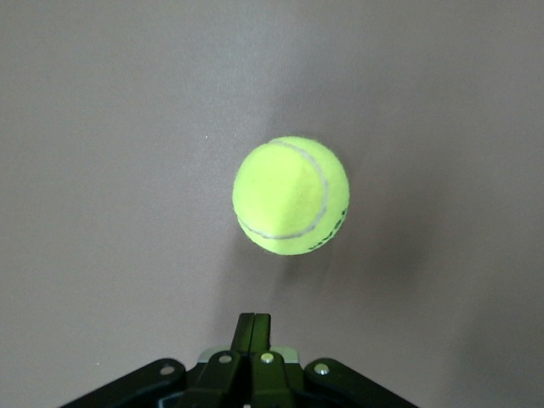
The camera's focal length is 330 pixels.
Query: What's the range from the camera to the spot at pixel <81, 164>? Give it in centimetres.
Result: 21.9 centimetres
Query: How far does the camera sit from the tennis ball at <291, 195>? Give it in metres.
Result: 0.169 metres
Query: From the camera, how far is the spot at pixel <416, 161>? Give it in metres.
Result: 0.211 metres
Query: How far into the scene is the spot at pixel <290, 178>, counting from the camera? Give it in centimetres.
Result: 16.8 centimetres
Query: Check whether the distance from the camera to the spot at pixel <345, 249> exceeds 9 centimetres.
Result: yes
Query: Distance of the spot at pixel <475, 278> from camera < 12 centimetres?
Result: no
